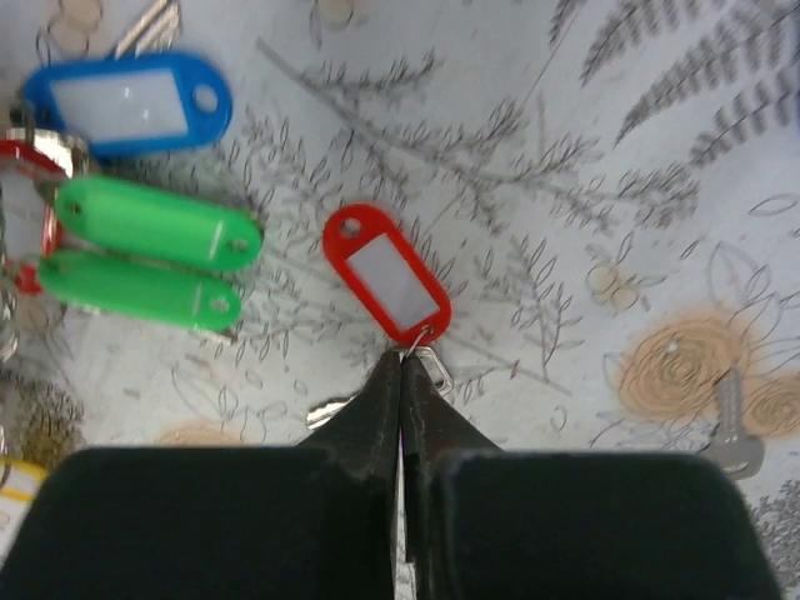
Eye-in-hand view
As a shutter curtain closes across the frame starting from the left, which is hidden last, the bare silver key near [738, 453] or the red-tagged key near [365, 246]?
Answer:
the bare silver key
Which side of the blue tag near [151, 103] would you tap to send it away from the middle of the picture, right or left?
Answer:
right
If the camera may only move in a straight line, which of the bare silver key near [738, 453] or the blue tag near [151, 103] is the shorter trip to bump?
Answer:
the blue tag
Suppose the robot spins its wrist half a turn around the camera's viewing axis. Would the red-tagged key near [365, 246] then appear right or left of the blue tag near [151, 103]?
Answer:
left
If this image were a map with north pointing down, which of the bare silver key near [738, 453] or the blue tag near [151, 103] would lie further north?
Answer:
the bare silver key
